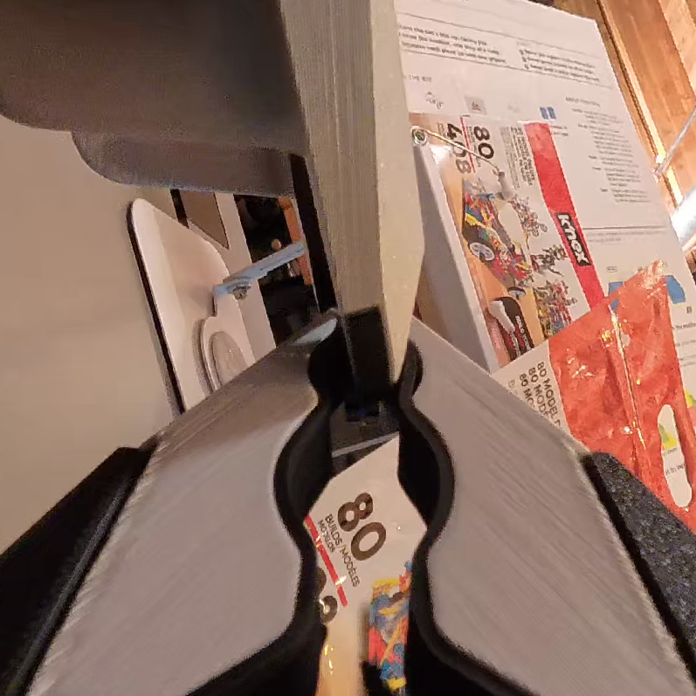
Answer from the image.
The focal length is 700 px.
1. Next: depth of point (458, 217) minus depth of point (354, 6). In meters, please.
0.366 meters
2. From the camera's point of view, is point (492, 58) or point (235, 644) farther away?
point (492, 58)
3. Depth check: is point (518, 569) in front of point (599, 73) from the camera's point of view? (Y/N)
Y
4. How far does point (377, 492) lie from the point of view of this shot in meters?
0.321 meters
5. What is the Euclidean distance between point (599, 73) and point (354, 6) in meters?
0.599 meters
